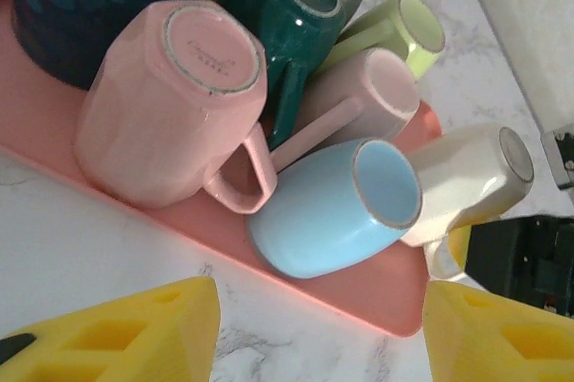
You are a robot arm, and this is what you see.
Q: A mislabeled point sits on the light blue mug at (350, 198) although it was supposed to mark the handle at (241, 203). Is the mistake an offset to the right or left?
1. right
2. left
A: 1.
Q: Does a tool sliding straight from the handle at (241, 203) to the light blue mug at (350, 198) move toward the image's right edge?
1. yes
2. no
A: 1.
Q: If someone blew on the pink tray at (378, 291) from the side facing the middle of the photo, which way would it drift in the image, right or left?
1. left
2. right
A: 2.
